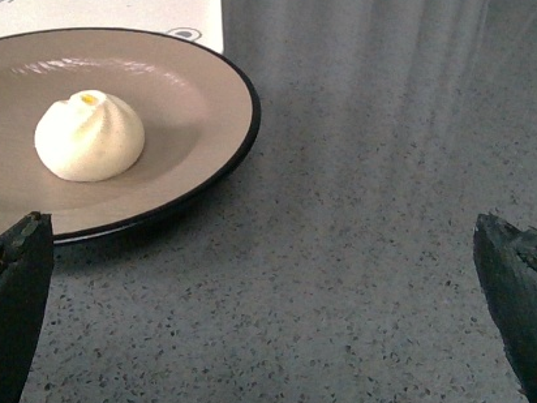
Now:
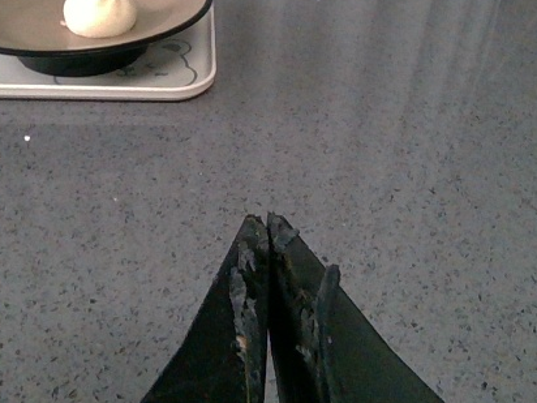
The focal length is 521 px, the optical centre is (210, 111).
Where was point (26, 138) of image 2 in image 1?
hidden
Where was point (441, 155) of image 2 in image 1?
[423, 118]
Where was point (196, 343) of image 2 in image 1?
on the gripper
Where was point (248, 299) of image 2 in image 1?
on the gripper
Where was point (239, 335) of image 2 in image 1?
on the gripper
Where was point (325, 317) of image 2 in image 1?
on the gripper
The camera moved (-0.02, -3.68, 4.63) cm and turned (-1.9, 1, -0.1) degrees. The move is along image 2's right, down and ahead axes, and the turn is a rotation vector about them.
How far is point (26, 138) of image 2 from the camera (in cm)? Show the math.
In image 1: hidden, so can't triangulate
Depth: about 34.7 cm
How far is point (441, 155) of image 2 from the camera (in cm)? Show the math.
In image 1: (423, 118)
Lens distortion: small
Corrected for the turn = (423, 118) rotated by (1.9, -1, 0.1) degrees = (412, 101)
Parallax in y = 101 - 155 = -54 px
Pixels from centre = 101 - 111 = -10 px
Depth = (focal length * move down - pixels from centre * move ahead) / parallax = (521 * (-3.68) - (-10) * 4.63) / (-54) = (-1917.28 - (-46.3)) / (-54) = -1870.98 / (-54) = 34.6 cm
